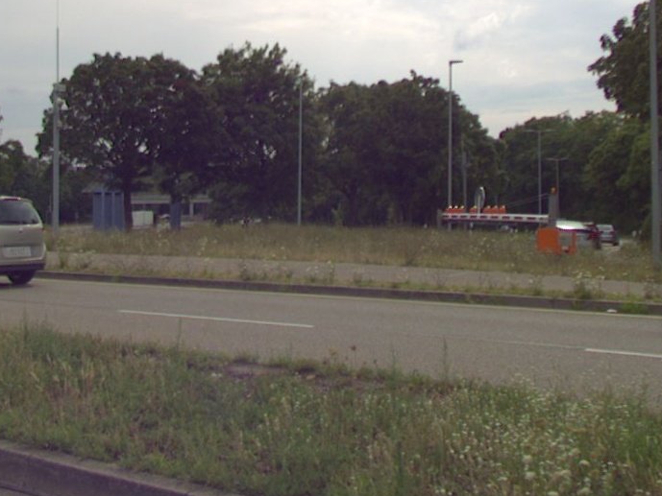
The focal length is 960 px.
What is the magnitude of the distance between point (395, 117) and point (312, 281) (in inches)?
1402

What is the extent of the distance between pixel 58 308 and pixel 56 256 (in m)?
3.82

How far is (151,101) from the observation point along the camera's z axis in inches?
2062

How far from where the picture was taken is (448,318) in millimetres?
11522

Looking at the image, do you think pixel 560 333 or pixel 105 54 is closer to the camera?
pixel 560 333

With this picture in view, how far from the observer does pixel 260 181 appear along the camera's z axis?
2540 inches

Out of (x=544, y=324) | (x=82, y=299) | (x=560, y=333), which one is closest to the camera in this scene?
(x=560, y=333)

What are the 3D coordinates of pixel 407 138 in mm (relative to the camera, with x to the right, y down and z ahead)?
(3771, -5478, 49562)

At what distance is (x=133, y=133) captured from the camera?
51.8 meters

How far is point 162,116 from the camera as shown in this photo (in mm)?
51932

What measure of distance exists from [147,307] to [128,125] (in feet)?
139

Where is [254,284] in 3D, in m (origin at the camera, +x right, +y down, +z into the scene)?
(-1.33, 0.59, 16.18)

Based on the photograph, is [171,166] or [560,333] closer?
[560,333]

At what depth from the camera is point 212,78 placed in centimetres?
6104

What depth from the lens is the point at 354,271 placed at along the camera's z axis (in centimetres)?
1777

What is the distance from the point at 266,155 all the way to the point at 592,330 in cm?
5813

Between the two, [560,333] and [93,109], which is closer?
[560,333]

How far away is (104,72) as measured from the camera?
52854mm

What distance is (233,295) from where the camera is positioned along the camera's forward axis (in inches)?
562

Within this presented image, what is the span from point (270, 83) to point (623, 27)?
28.9 metres

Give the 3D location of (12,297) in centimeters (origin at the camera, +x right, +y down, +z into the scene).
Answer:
(-446, 70, 1309)

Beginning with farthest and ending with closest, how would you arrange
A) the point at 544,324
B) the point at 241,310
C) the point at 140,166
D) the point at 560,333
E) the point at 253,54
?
the point at 253,54 > the point at 140,166 > the point at 241,310 > the point at 544,324 > the point at 560,333

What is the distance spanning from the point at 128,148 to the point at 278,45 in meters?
14.4
